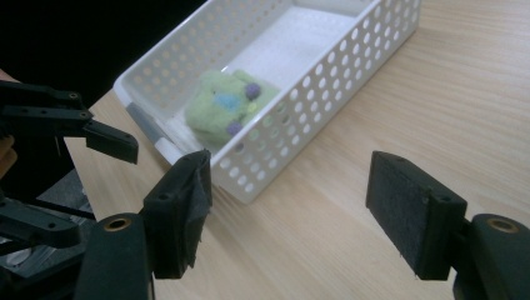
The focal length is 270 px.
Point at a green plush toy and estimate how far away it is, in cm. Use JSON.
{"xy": [233, 96], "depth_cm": 27.0}
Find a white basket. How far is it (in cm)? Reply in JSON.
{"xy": [311, 45], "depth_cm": 34.3}
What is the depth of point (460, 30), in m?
0.271
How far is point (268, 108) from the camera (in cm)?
19.5
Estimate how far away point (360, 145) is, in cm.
24.5
